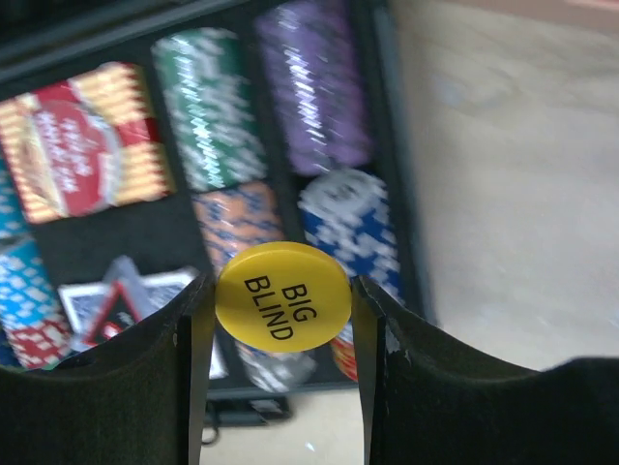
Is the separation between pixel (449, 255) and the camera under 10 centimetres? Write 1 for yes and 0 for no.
0
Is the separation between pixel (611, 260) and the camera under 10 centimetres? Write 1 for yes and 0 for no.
0
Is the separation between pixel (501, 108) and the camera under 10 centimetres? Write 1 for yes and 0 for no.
0
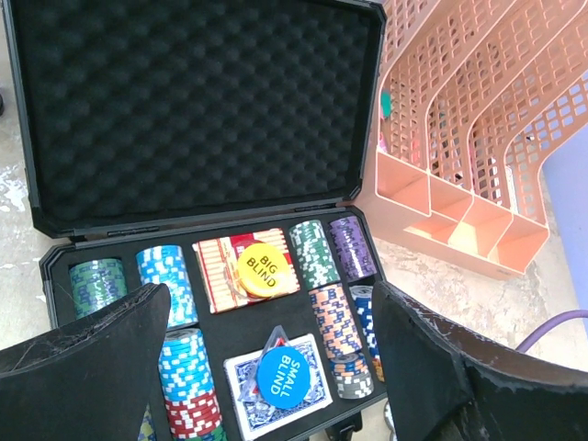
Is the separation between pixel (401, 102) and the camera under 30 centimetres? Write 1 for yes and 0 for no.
0
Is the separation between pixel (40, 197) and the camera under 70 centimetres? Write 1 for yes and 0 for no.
1
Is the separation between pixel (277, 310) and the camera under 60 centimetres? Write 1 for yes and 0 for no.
1
